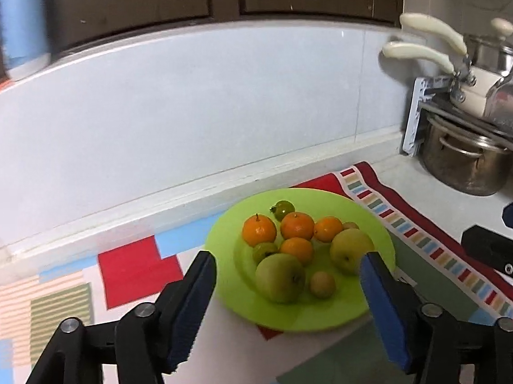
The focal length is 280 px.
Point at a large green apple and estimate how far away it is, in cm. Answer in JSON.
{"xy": [352, 244], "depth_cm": 28.0}
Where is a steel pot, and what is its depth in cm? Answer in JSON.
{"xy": [470, 162], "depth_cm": 39.9}
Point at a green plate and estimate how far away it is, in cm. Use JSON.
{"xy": [312, 313], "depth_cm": 24.9}
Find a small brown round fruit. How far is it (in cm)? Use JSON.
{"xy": [322, 284], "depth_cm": 26.2}
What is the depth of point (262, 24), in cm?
31.2
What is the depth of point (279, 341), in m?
0.23
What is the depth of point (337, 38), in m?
0.36
